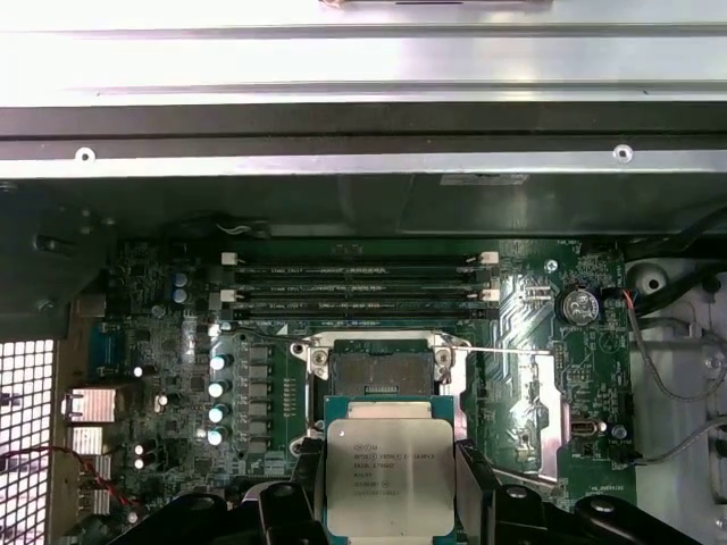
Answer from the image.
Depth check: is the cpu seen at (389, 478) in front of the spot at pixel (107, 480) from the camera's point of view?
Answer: yes
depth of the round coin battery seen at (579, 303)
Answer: 10.0 inches
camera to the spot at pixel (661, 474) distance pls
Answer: 10.3 inches
